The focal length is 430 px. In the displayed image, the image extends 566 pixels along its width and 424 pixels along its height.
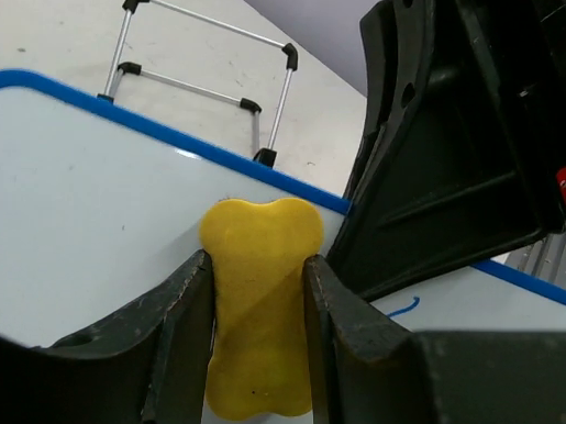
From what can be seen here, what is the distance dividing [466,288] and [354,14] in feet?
1.932

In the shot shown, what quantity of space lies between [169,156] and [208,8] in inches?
22.21

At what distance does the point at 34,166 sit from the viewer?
139 mm

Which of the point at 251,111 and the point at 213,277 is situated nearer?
the point at 213,277

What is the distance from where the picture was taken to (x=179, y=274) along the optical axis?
120 millimetres

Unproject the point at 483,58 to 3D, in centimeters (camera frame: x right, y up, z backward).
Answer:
(6.3, 4.8, -13.6)

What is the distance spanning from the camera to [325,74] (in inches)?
25.14

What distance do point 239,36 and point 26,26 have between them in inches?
10.65

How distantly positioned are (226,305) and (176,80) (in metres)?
0.390

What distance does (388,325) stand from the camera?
0.084 m

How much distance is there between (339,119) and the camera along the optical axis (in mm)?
564

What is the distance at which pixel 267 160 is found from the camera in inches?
15.44

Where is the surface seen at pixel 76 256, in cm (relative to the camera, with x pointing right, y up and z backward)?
(-7.0, -1.5, -14.4)

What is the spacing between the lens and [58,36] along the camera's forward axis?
445 millimetres

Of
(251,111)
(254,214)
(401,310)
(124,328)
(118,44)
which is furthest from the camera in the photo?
(251,111)

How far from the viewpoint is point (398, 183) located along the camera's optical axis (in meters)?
0.150

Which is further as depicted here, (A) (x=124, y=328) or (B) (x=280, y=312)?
(B) (x=280, y=312)

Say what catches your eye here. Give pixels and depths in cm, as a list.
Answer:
- yellow peanut-shaped eraser (257,309): 13.7 cm
